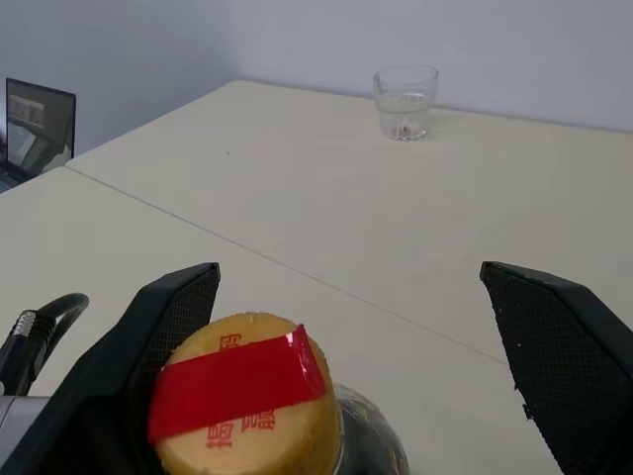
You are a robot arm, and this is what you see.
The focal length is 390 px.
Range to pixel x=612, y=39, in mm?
It's about 436 mm away.
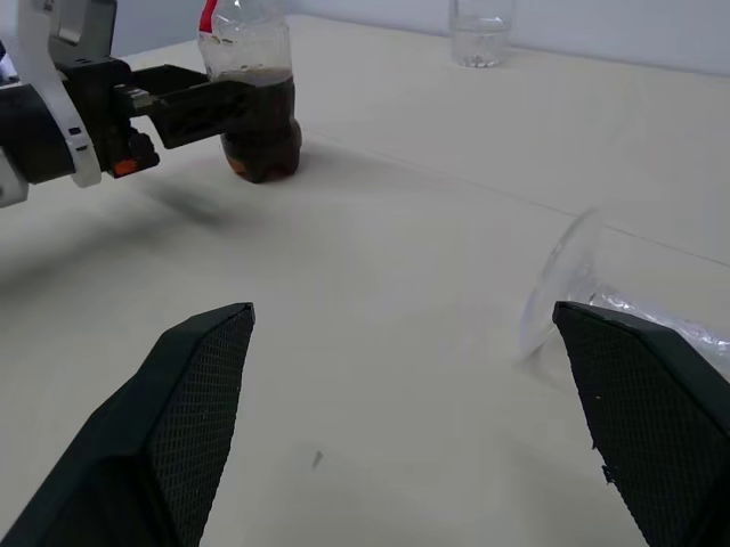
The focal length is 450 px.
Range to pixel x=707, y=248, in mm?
It's about 266 mm away.
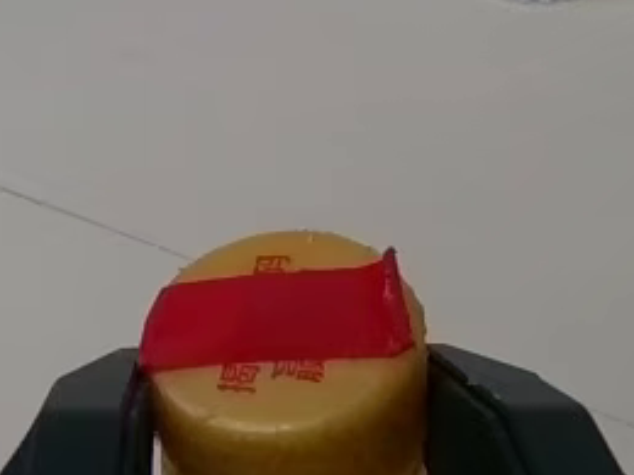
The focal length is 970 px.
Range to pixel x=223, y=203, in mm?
It's about 458 mm away.
